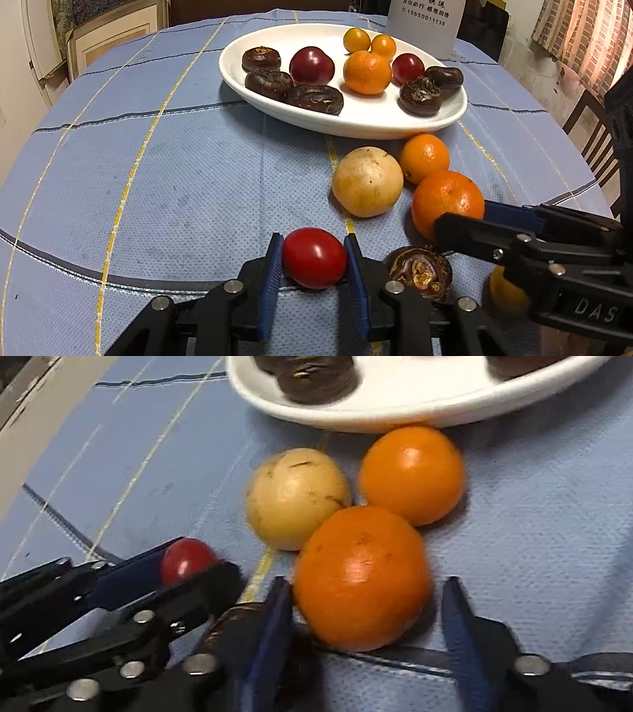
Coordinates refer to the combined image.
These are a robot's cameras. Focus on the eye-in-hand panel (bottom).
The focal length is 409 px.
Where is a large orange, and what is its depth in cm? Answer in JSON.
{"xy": [363, 577], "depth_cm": 10.9}
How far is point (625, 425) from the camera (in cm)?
14.5
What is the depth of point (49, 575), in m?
0.143
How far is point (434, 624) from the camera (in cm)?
12.9
